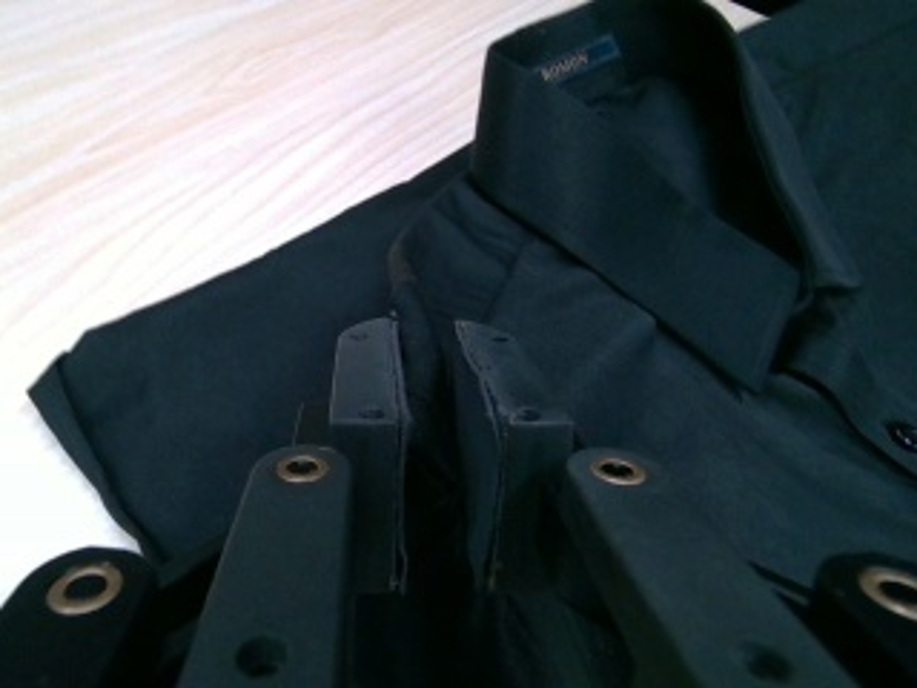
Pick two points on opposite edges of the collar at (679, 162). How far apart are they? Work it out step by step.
Real size ≈ 14.4 cm
Edge pixels: (511, 38), (850, 288)
Size in pixels = √((850 - 511)² + (288 - 38)²) = 421 px
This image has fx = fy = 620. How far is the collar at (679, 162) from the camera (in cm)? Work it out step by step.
Depth = focal length × real size / size in pixels = 620 × 14.4 / 421 = 21.2 cm
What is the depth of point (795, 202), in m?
0.207
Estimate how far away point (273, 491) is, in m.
0.069
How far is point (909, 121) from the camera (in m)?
0.258
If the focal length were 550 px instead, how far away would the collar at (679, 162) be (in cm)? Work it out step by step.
Depth = focal length × real size / size in pixels = 550 × 14.4 / 421 = 18.8 cm
